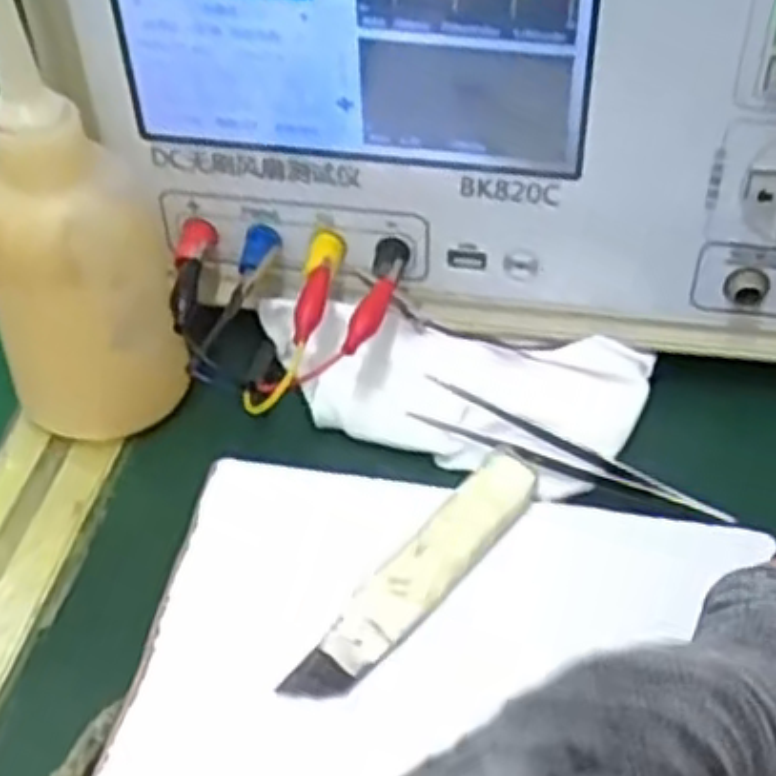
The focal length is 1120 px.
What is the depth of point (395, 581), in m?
0.35
